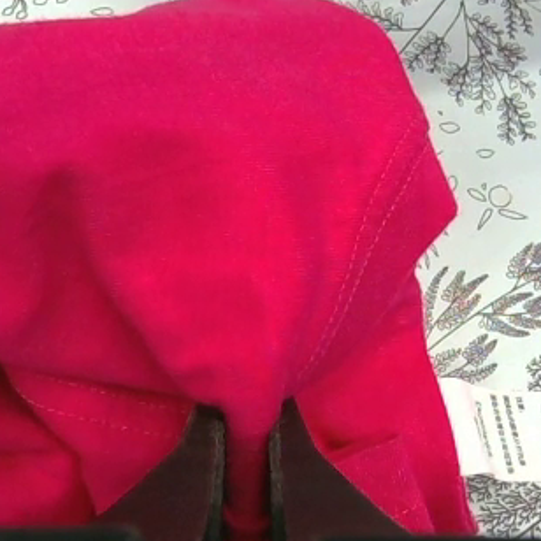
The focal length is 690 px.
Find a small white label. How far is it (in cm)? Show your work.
Position in the image: (513, 436)
Opposite edges: (511, 480), (516, 393)
Size in the image = √((516 - 511)² + (480 - 393)²) = 87 px
Physical size ≈ 2.8 cm
Depth = focal length · physical size / size in the image = 690 · 2.8 / 87 = 22.2 cm
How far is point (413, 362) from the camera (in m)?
0.16
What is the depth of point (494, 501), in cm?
21.3
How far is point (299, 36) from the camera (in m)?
0.14
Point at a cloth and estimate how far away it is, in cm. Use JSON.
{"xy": [6, 245], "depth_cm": 12.8}
